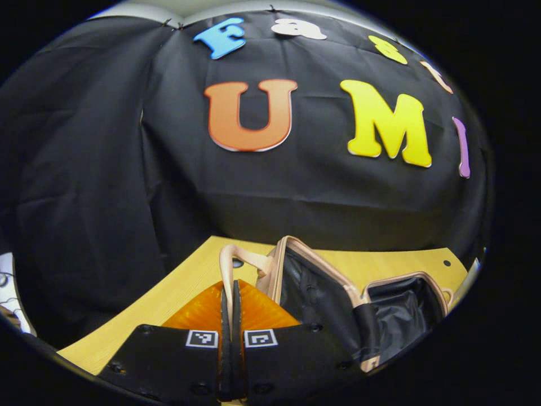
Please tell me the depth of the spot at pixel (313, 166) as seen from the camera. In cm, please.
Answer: 48
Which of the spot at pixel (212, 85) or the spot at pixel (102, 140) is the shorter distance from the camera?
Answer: spot at pixel (102, 140)
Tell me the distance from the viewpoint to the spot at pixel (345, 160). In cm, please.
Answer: 46
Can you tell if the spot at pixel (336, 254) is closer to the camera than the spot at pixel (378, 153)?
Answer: Nope
